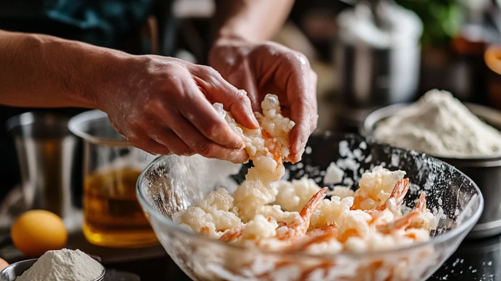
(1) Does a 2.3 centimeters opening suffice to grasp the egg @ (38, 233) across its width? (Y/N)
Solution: N
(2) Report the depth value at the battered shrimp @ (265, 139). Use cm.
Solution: The camera is 66.5 centimeters from the battered shrimp @ (265, 139).
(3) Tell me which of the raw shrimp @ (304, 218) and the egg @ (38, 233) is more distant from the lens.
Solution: The egg is further away.
